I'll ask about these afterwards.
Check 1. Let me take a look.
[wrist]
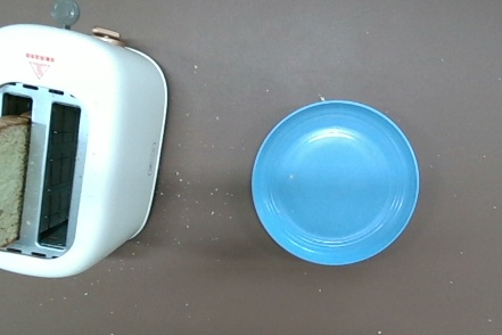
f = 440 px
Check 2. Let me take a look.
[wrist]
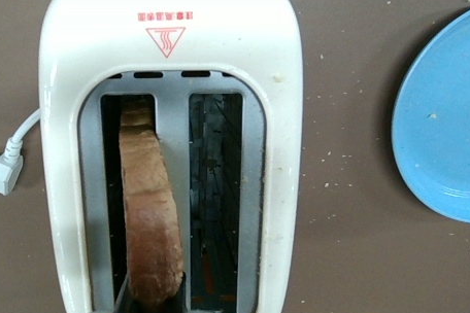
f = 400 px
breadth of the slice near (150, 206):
1.7 centimetres
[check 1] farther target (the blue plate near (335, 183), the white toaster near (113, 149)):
the blue plate
